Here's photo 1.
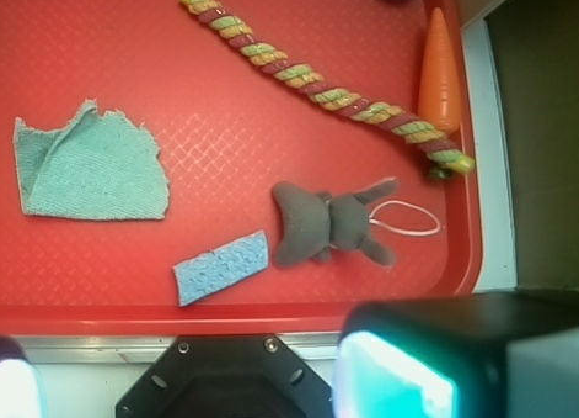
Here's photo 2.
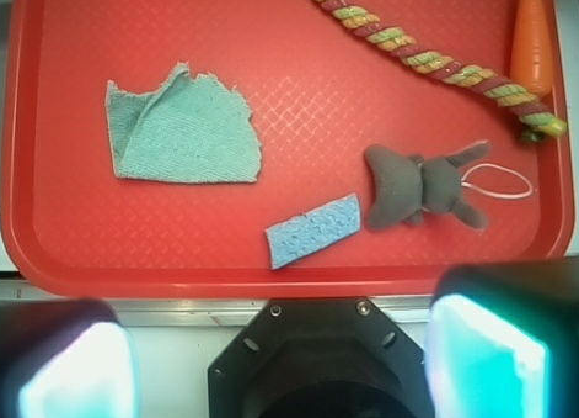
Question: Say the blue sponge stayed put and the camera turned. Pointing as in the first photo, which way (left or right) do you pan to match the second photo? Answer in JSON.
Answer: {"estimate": "left"}

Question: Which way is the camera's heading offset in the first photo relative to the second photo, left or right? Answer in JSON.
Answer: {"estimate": "right"}

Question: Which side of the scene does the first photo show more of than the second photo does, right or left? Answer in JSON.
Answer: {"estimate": "right"}

